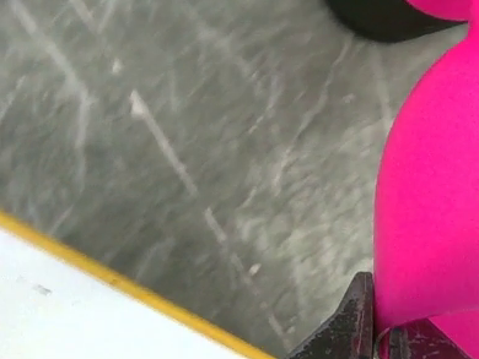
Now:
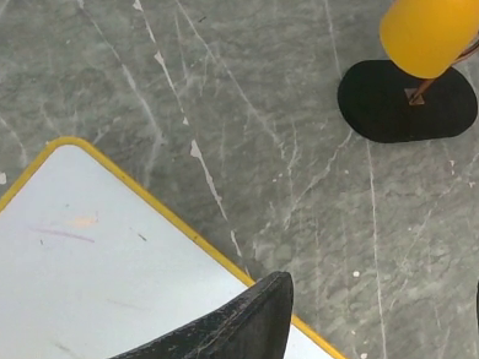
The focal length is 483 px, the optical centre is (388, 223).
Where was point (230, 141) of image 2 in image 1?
[183, 84]
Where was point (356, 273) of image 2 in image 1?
hidden
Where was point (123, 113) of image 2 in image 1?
[28, 69]
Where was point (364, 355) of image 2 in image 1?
hidden
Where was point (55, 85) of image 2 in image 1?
out of view
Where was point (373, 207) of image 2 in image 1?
hidden
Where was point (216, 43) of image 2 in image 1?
out of view
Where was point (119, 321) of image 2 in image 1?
out of view
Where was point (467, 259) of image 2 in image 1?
out of view
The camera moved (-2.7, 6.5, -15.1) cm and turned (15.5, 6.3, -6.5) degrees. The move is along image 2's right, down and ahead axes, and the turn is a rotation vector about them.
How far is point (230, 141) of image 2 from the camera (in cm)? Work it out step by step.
In image 1: (183, 84)
Lens distortion: small
Without the rotation = (183, 84) rotated by (-15.5, -6.3, 6.5) degrees = (139, 189)
Disparity in x = 139 - 230 = -91 px
Pixels from centre = 139 - 388 = -249 px
Depth = (focal length * move right - pixels from centre * move ahead) / disparity = (483 * (-2.7) - (-249) * (-15.1)) / (-91) = (-1304.1 - 3759.9) / (-91) = -5064 / (-91) = 55.6 cm
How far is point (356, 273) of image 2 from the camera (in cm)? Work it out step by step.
In image 1: hidden, so can't triangulate
Estimated depth ≈ 56.9 cm
